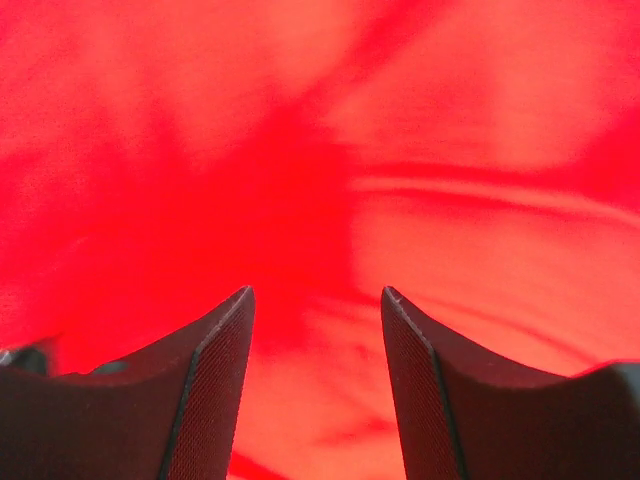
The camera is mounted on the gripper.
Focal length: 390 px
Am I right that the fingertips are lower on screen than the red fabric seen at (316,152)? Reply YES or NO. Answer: YES
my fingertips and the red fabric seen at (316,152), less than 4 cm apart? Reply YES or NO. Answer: NO
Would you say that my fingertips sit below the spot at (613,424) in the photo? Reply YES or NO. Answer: NO
